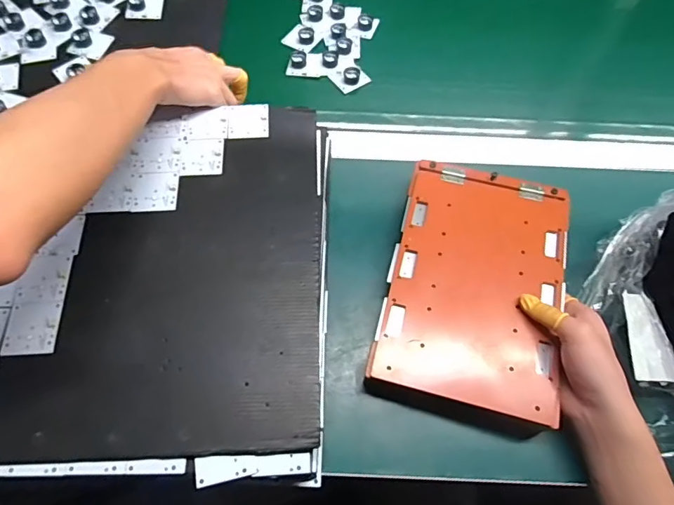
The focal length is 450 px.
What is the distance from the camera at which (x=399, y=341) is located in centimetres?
40.9

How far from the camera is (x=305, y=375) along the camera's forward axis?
0.385 m

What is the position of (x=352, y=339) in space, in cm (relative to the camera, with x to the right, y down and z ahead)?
(1.6, 8.7, 44.9)

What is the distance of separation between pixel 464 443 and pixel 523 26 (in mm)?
962

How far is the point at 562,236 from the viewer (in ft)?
1.500

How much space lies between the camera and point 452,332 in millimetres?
413

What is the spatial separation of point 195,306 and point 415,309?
0.204 metres

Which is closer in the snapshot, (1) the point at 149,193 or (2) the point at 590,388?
(2) the point at 590,388

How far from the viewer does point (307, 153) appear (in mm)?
491

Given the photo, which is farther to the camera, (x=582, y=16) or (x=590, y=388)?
(x=582, y=16)

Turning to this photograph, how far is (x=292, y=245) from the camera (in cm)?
43.8

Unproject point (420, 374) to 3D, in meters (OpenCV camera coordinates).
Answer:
(0.074, 0.107, 0.395)

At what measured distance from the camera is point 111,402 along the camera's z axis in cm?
37.8

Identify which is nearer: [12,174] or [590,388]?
[12,174]

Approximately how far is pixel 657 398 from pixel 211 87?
541 mm

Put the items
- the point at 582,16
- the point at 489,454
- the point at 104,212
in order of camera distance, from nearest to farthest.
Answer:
the point at 489,454
the point at 104,212
the point at 582,16

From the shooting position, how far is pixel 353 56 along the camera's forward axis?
2.053ft

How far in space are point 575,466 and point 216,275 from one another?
1.194ft

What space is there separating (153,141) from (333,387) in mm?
324

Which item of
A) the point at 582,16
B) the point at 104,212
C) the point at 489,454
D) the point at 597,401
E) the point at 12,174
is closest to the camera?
the point at 12,174

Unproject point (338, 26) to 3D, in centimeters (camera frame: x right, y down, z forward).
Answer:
(0.1, -32.2, 63.8)

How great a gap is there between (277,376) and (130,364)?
0.421 feet

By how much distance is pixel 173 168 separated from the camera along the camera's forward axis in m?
0.476
